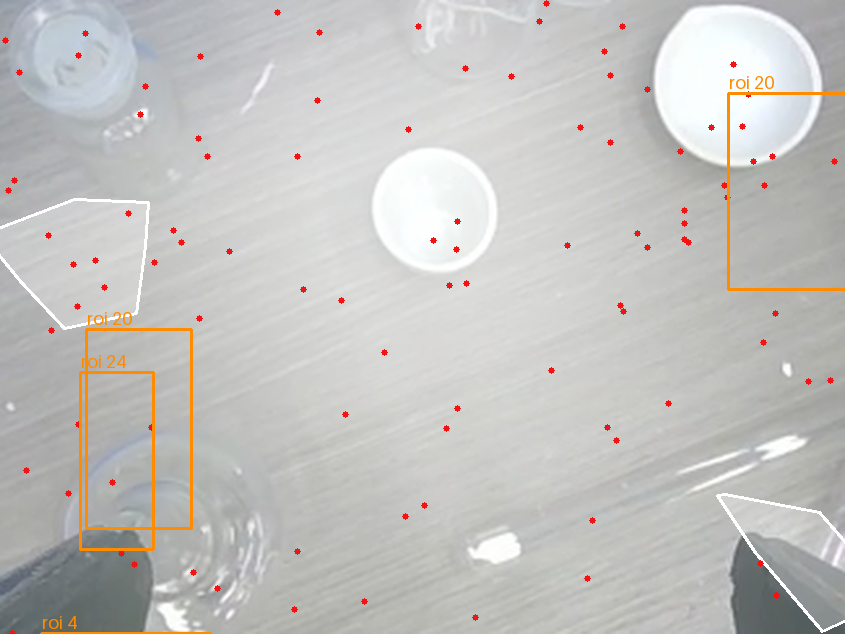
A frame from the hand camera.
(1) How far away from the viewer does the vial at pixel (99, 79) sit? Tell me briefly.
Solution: The depth of the vial at pixel (99, 79) is 32.0 cm.
